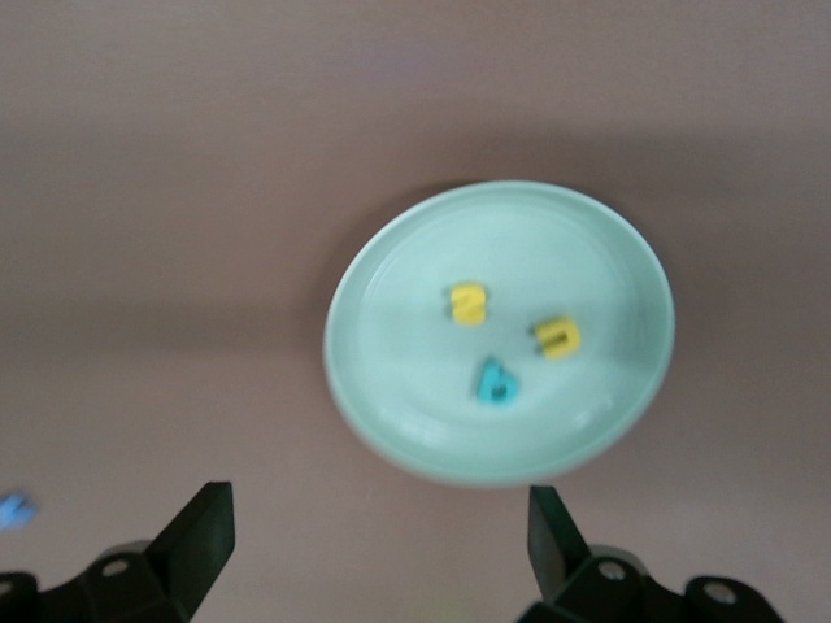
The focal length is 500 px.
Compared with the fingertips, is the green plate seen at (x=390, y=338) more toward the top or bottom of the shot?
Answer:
Top.
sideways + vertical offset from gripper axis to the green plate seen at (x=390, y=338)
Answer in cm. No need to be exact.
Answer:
Left: 1 cm; up: 3 cm.
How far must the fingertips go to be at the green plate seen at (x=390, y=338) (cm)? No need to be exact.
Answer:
15 cm.
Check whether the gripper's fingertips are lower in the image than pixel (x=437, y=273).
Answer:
Yes.
